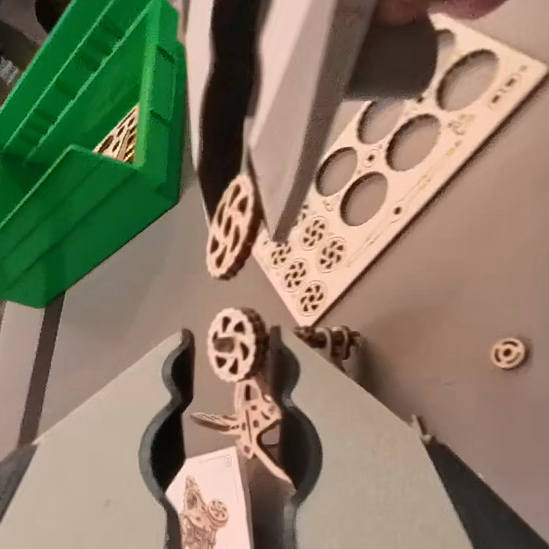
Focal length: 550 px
### between the surface at 361,359 and the green bin at 69,178 which is further from camera
The green bin at 69,178.

### How long would a straight line from the green bin at 69,178 to the punched-out wooden sheet at 415,164 be?
About 26.7 centimetres.

### how far the surface at 162,461 from the toothed wheel at 232,353
About 14.1 centimetres.

### Depth of the surface at 172,402 from the viewer?
About 10.0 centimetres.

### What is the depth value of the surface at 257,145?
About 15.7 centimetres.

### How much farther away does the punched-out wooden sheet at 415,164 sit than the toothed wheel at 232,353?
About 8.4 centimetres.

